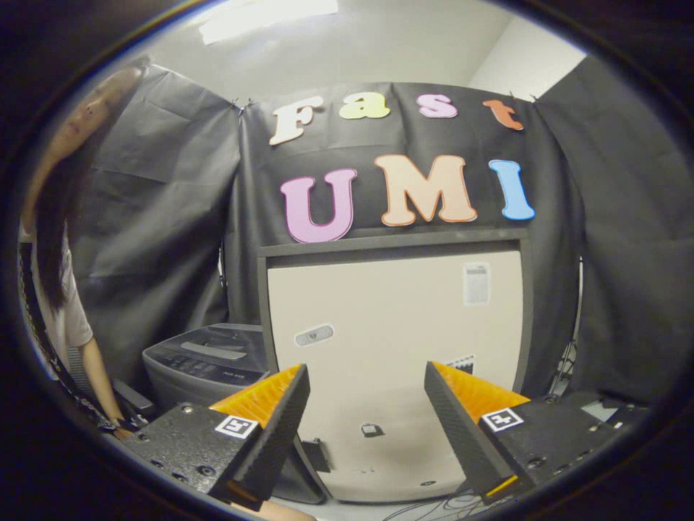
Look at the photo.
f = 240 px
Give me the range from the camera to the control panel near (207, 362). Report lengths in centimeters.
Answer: 38.2 cm, roughly.
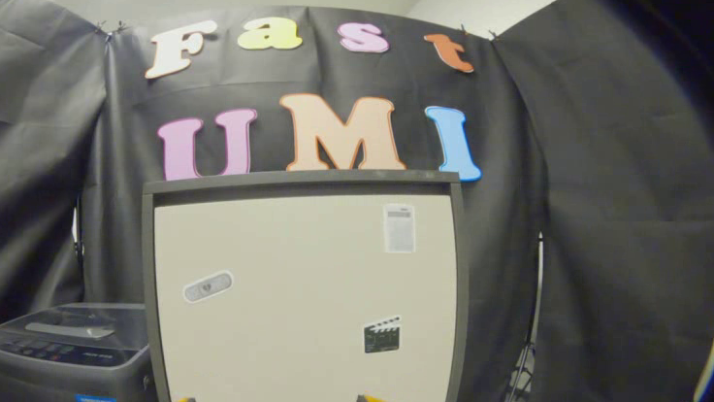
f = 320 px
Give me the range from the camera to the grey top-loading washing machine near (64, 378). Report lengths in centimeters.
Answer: 20.0 cm, roughly.
